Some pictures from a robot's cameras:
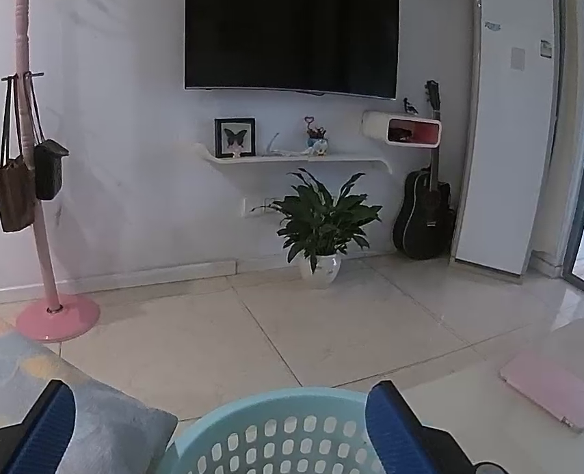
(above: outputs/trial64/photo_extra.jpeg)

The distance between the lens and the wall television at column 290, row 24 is 169 centimeters.
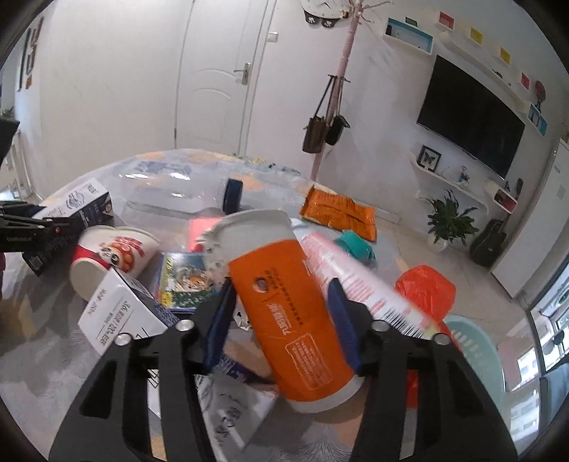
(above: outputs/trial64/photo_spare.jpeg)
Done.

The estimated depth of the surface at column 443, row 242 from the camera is 147 centimeters.
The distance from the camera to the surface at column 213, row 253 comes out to 11 centimeters.
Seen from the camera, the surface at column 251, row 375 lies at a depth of 9 centimeters.
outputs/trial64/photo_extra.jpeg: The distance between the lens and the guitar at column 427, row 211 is 232 centimeters.
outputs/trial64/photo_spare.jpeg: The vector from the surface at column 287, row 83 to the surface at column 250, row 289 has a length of 174 centimeters.
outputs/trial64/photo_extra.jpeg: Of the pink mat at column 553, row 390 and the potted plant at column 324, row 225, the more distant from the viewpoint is the potted plant.
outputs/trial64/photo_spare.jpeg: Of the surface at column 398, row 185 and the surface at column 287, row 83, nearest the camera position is the surface at column 287, row 83.
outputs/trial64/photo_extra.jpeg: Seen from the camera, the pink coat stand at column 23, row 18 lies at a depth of 111 centimeters.
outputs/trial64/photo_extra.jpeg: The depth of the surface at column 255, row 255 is 206 centimeters.
